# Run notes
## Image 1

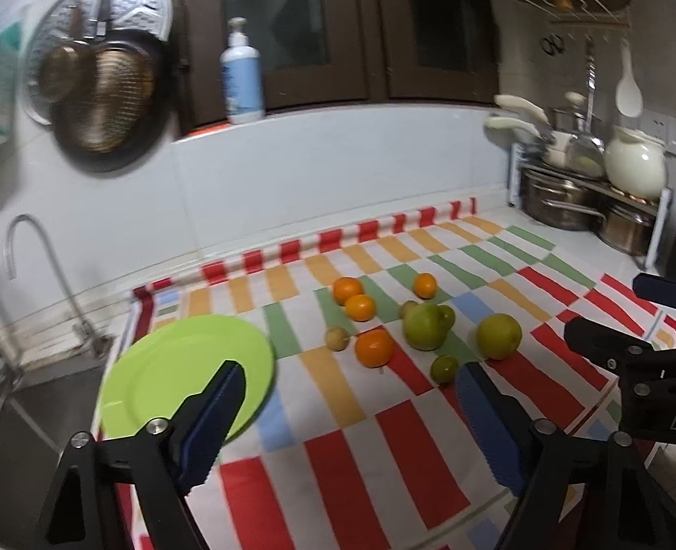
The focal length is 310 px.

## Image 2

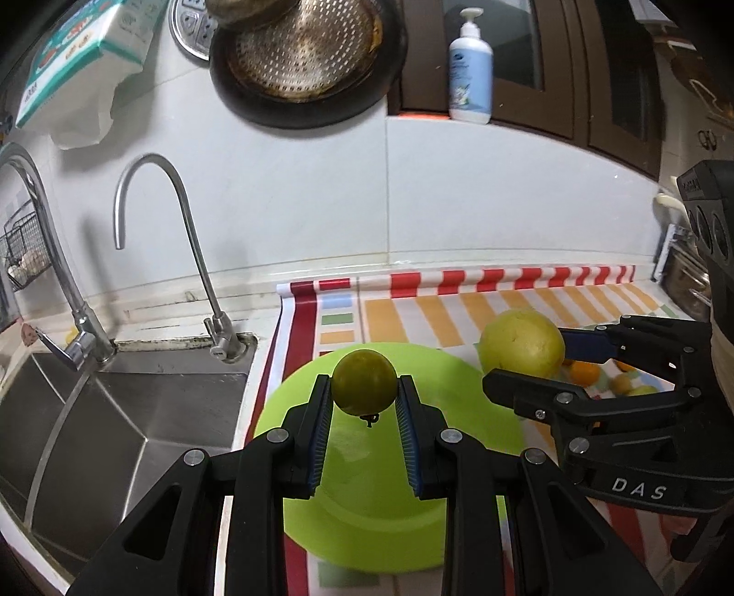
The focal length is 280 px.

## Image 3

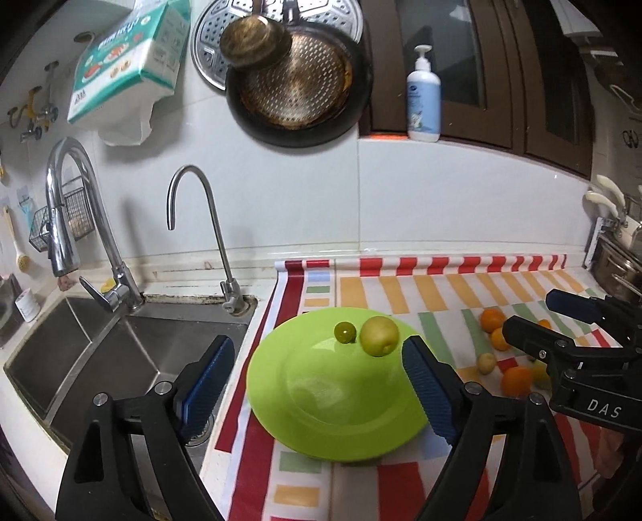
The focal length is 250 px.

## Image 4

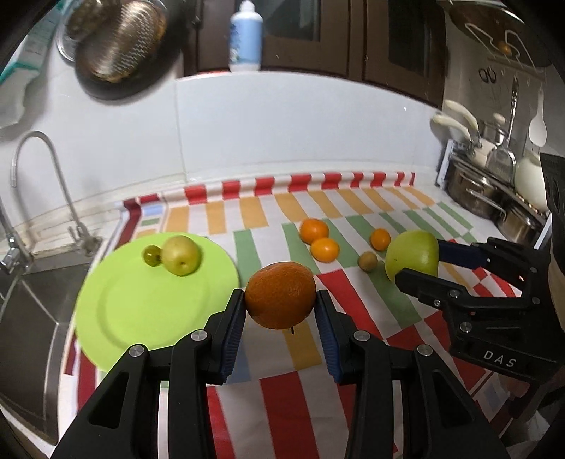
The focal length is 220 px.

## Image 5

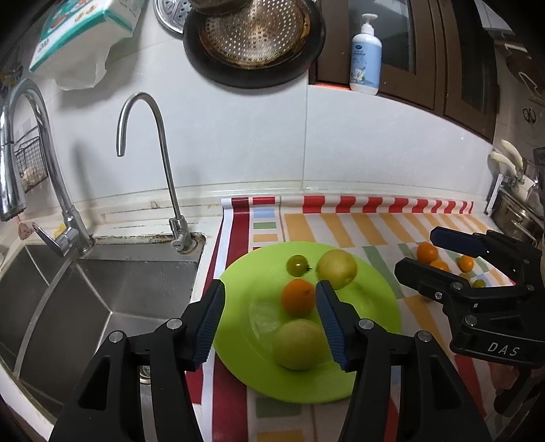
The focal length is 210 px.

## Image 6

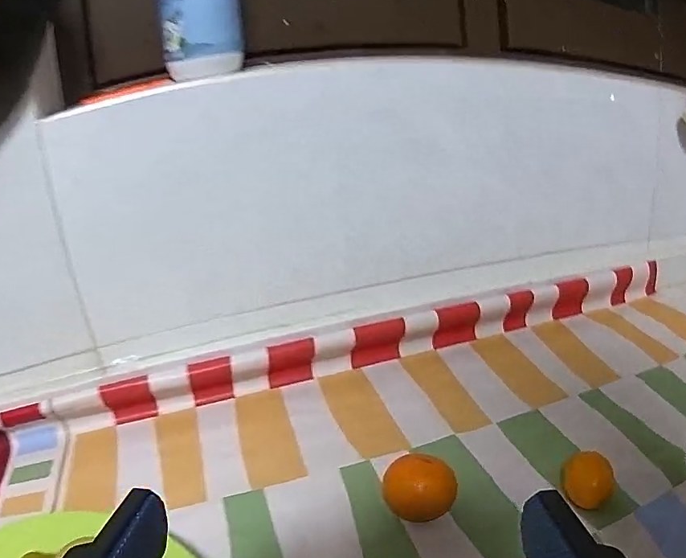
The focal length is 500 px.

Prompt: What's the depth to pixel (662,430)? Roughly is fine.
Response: about 12 inches

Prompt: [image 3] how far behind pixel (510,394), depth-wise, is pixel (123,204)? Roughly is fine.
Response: about 9 inches

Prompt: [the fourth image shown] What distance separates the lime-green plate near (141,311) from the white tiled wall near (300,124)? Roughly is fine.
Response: about 16 inches

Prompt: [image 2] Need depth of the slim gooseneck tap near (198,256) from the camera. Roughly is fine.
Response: about 10 inches

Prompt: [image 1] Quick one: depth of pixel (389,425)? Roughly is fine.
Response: about 9 inches

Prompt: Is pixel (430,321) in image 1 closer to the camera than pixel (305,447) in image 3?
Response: no

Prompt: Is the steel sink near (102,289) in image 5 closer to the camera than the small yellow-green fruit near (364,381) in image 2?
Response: no

